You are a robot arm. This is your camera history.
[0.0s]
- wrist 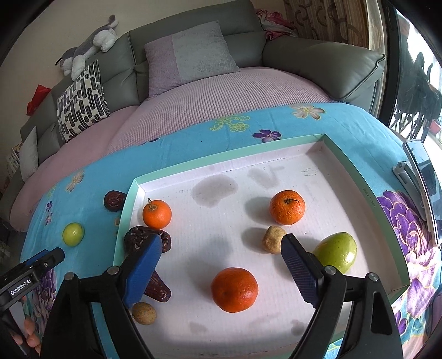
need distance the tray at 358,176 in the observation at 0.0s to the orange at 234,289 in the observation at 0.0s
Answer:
Roughly 18.3 centimetres.
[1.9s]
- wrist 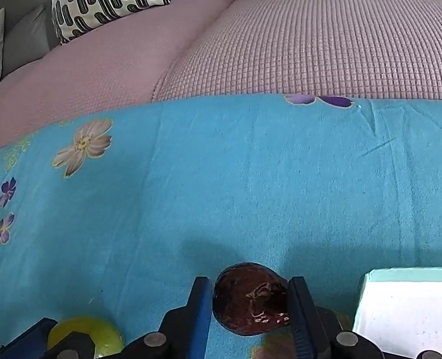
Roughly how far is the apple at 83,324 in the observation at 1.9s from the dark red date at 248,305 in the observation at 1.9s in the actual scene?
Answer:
They're about 10.5 centimetres apart.
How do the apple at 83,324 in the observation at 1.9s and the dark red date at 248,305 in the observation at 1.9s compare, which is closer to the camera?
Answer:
The dark red date is closest.
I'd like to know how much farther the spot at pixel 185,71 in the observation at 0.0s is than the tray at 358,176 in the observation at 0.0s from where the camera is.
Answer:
About 41.2 centimetres.
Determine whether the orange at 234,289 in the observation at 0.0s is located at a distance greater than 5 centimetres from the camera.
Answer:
yes
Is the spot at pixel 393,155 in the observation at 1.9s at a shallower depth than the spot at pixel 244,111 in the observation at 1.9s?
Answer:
yes
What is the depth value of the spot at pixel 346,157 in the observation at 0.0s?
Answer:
Depth: 16.8 centimetres.
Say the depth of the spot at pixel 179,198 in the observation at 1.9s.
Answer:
Maybe 21.2 centimetres.
